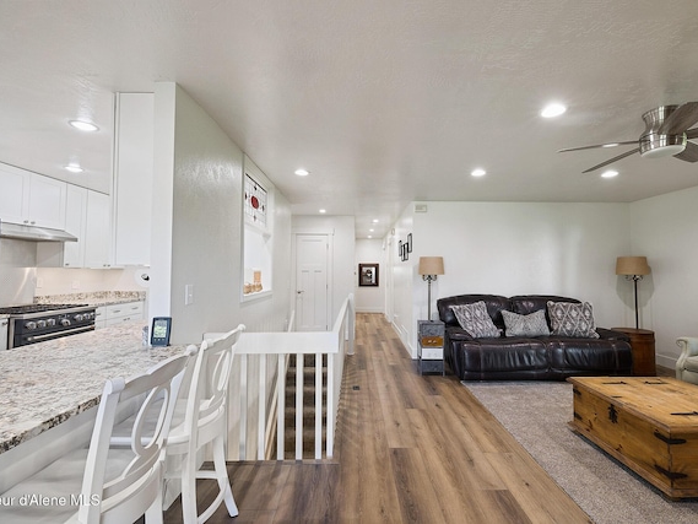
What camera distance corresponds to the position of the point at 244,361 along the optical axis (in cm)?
234

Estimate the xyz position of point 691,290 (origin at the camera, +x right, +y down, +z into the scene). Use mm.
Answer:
(4628, 381, 4217)

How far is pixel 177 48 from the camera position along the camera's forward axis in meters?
1.70

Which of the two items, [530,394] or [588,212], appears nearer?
[530,394]

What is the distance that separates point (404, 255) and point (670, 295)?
3.96 m

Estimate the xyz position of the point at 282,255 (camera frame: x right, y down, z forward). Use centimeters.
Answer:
(-101, -10, 521)

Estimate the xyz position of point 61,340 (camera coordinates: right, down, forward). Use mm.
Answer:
(-1646, 452, 1993)

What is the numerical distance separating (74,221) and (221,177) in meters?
2.76

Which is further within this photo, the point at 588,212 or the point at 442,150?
the point at 588,212

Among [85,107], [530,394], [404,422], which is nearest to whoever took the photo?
[85,107]

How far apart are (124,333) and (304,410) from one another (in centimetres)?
239

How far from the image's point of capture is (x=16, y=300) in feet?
12.5

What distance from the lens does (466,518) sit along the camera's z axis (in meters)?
1.74

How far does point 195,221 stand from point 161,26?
108cm

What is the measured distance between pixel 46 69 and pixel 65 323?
2.57m

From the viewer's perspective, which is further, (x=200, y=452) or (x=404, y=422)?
(x=404, y=422)

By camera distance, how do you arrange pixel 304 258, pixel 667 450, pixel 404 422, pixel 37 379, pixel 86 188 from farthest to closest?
pixel 304 258 → pixel 86 188 → pixel 404 422 → pixel 667 450 → pixel 37 379

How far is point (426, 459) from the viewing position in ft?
7.65

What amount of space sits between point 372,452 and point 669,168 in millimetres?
4260

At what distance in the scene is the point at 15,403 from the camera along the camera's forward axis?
3.45ft

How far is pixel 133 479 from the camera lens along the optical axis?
1.03 m

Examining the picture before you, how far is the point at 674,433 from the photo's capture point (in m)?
1.80

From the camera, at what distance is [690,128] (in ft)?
7.08
